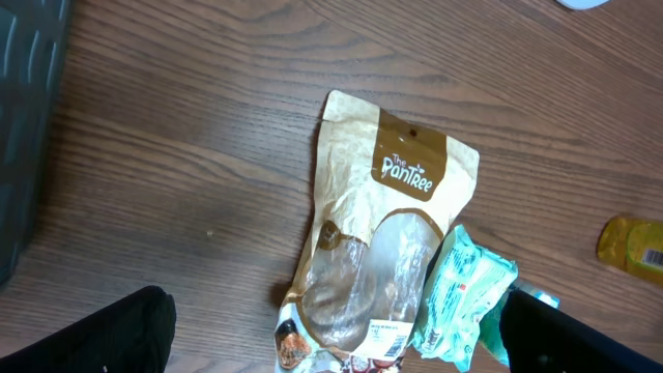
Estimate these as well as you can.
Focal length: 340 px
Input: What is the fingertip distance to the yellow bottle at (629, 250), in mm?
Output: The separation between the fingertips and the yellow bottle at (629, 250) measures 410 mm.
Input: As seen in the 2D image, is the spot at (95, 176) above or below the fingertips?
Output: The spot at (95, 176) appears above the fingertips in the 2D image.
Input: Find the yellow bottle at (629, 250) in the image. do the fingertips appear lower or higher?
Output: The fingertips are lower in the image.
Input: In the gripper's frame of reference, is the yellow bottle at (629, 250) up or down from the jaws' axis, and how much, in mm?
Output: For the arm to point straight at the yellow bottle at (629, 250), its up/down shift in gripper coordinates is 144 mm down.
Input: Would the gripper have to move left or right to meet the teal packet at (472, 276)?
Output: To grasp the teal packet at (472, 276), the jaws have to slide right.
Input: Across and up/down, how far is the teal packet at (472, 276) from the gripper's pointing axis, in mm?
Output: Aligning the claw with the teal packet at (472, 276) in the gripper frame takes 124 mm right and 128 mm down.
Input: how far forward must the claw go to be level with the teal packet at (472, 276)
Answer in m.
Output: The forward distance from the fingertips along the gripper's axis to the teal packet at (472, 276) is 0.16 m.
